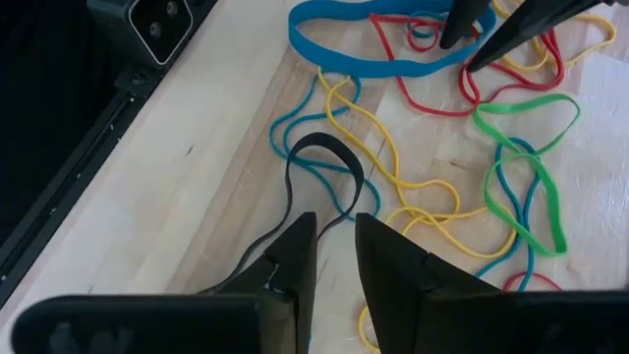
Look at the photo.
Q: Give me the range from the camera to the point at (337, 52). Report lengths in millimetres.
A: ~207 mm
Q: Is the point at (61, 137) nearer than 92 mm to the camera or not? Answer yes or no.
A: no
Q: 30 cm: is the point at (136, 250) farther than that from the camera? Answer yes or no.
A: no
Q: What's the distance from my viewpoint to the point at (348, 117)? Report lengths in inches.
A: ~8.4 in
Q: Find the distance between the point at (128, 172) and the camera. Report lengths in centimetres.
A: ~19.1 cm
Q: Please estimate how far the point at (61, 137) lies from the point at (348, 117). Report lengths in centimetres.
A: ~17.9 cm
